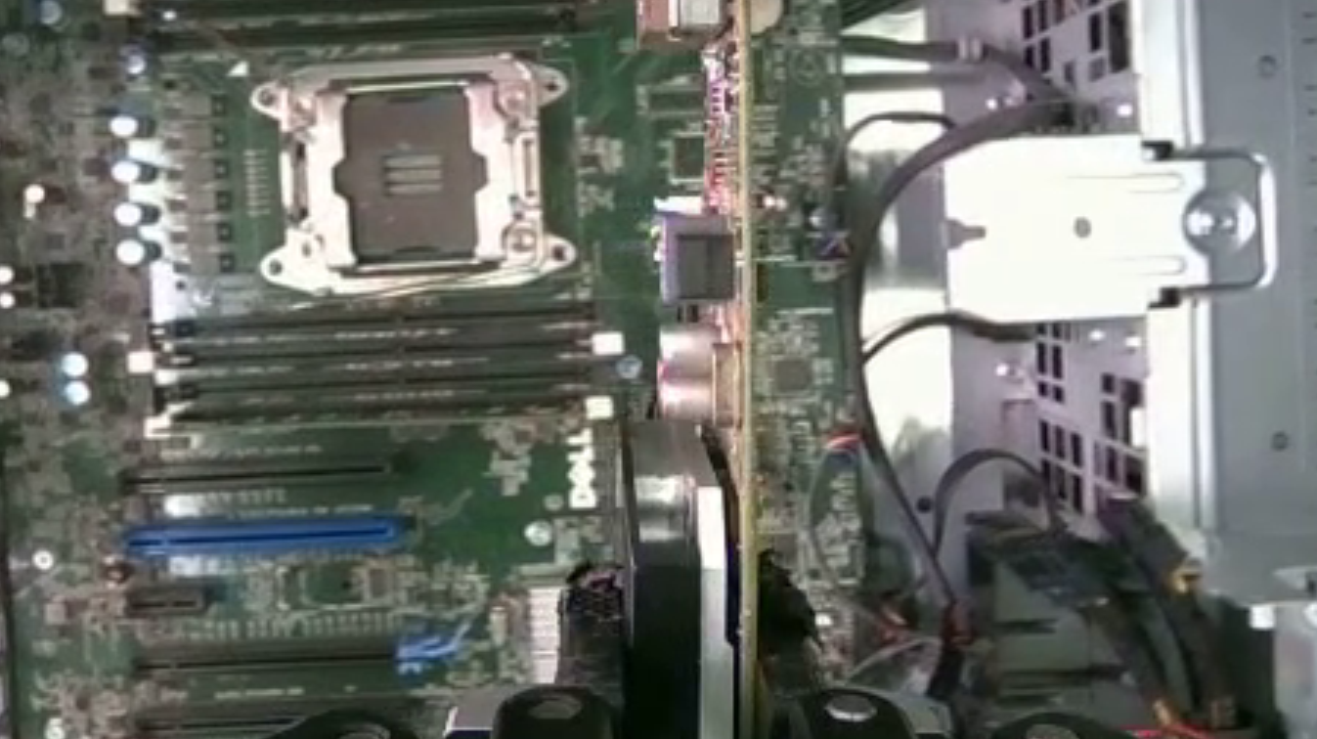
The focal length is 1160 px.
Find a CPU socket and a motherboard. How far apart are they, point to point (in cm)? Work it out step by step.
CPU socket: at (409, 156), depth ≈ 37.8 cm
Motherboard: at (318, 253), depth ≈ 37.8 cm
Offset across the image ≈ 4.4 cm
Depth offset = 37.8 - 37.8 = 0.0 cm
Total distance = √(offset across the image² + depth offset²) = √(4.4² + 0.0²) = 4.4 cm
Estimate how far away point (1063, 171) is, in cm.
30.4
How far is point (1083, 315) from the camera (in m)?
0.30
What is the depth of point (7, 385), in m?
0.38
